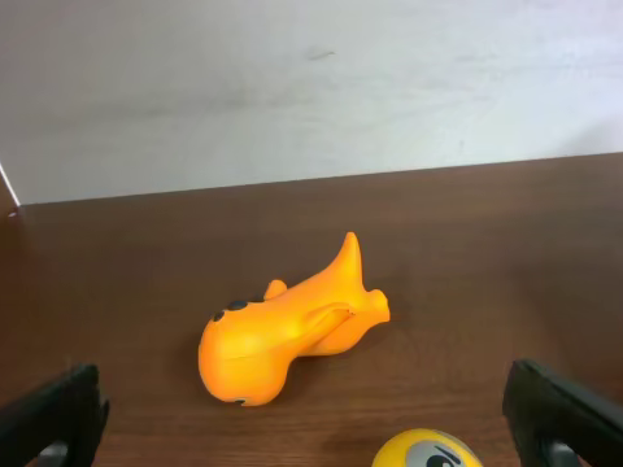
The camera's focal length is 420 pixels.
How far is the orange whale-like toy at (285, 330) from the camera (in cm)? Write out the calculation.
Physical size ≈ 12.6 cm
Opposite edges: (203, 380), (361, 285)
Apparent size = √((361 − 203)² + (380 − 285)²) = 184 px
Distance = focal length × physical size / apparent size = 420 × 12.6 / 184 = 28.8 cm
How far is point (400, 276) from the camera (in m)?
0.400
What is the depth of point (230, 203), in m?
0.597
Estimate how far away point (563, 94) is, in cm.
54.5
